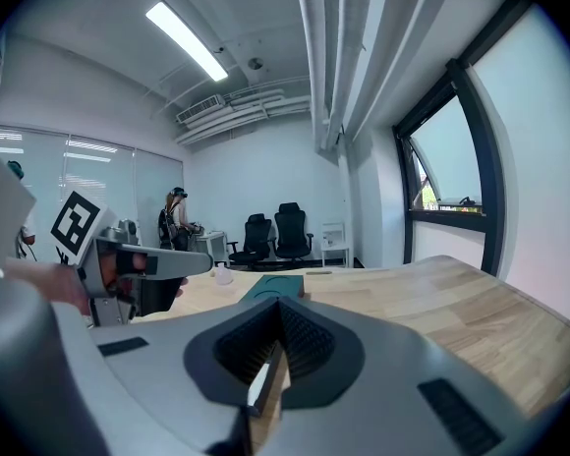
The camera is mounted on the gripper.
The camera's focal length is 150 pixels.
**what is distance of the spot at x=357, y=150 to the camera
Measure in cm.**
182.3 centimetres.

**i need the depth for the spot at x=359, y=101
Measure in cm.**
111.0 centimetres.

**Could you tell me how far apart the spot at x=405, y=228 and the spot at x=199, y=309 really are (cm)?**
179.2 centimetres.

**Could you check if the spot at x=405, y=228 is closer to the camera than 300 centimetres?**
Yes.

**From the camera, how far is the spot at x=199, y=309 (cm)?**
44.2 centimetres.

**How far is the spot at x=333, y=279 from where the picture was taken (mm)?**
588 millimetres.

